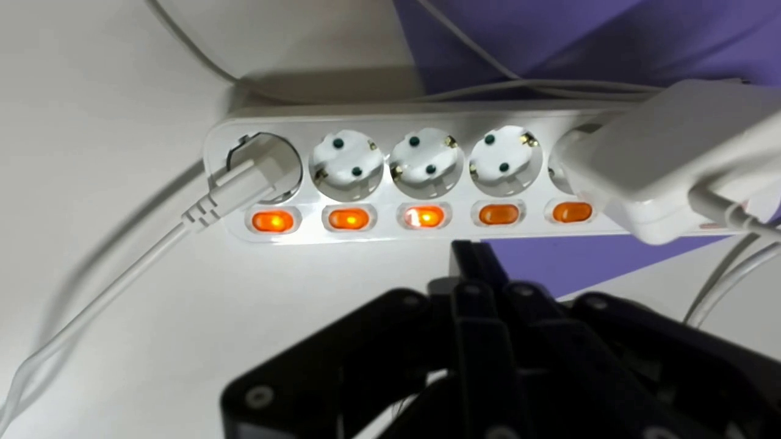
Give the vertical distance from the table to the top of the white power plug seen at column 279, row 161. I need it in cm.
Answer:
5.7
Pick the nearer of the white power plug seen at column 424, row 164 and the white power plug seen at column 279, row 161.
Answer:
white power plug seen at column 279, row 161
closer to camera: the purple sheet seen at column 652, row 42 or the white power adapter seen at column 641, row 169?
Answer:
white power adapter
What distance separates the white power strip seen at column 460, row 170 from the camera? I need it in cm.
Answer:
24.1
